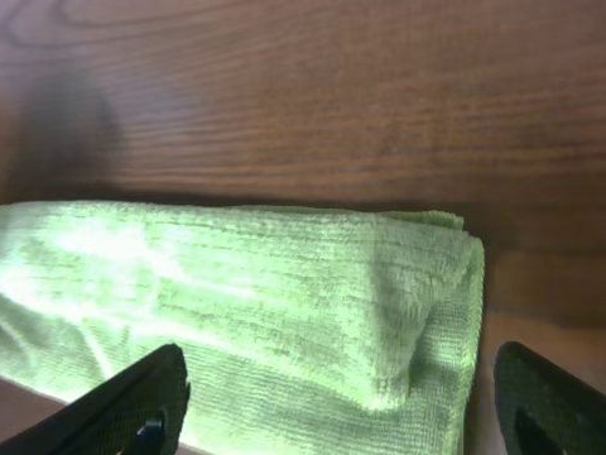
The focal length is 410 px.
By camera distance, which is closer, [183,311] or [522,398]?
[522,398]

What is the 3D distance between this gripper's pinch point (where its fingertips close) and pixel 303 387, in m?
0.089

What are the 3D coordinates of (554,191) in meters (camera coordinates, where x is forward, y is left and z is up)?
(0.146, -0.095, 0.014)

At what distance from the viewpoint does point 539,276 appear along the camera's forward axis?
0.143 metres

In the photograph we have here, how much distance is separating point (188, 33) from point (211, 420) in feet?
0.768

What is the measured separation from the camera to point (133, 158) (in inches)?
10.84

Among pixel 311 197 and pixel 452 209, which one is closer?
pixel 452 209

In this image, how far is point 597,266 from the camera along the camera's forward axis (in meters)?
0.135

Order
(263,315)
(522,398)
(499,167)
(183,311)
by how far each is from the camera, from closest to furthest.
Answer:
1. (522,398)
2. (499,167)
3. (263,315)
4. (183,311)

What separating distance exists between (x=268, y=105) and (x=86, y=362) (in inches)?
6.90

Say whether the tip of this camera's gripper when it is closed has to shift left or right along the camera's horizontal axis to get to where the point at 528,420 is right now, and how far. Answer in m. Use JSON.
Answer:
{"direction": "right", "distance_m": 0.035}

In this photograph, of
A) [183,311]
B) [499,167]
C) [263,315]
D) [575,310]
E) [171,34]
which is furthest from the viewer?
[171,34]

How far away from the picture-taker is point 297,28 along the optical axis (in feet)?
0.749

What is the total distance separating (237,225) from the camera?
0.607ft

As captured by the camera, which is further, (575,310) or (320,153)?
(320,153)

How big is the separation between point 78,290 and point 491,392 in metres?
0.215

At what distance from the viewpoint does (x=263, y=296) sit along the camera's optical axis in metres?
0.179

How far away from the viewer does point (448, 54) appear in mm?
180

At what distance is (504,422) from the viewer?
85 mm

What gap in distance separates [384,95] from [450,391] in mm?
132

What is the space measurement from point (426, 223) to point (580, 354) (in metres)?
0.072

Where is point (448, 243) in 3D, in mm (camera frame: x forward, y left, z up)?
(144, -53, -6)

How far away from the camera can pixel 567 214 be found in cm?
14.3

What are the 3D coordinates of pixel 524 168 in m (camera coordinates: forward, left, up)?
(0.154, -0.087, 0.023)

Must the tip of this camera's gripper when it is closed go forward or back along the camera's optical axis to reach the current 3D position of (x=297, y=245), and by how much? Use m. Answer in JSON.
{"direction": "forward", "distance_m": 0.074}

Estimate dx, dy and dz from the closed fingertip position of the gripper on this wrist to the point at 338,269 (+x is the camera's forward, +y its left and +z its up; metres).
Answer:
(0.063, -0.007, 0.018)

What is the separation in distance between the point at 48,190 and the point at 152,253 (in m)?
0.160
